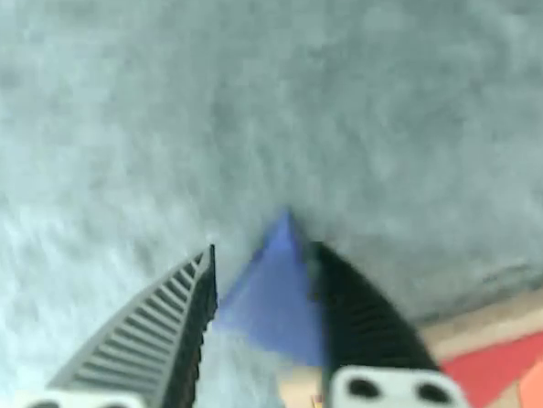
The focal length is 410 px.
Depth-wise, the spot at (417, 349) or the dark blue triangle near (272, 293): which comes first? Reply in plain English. Closer: the spot at (417, 349)
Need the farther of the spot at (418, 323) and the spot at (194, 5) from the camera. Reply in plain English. The spot at (418, 323) is the farther one.
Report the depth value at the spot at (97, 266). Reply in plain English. Maybe 0.135m.
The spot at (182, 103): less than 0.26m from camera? yes
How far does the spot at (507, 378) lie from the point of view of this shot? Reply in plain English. The camera is 0.153m from the spot at (507, 378).
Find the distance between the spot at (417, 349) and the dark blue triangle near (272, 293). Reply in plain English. It comes to 0.058m.
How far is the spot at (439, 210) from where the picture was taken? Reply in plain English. Its depth is about 0.132m.
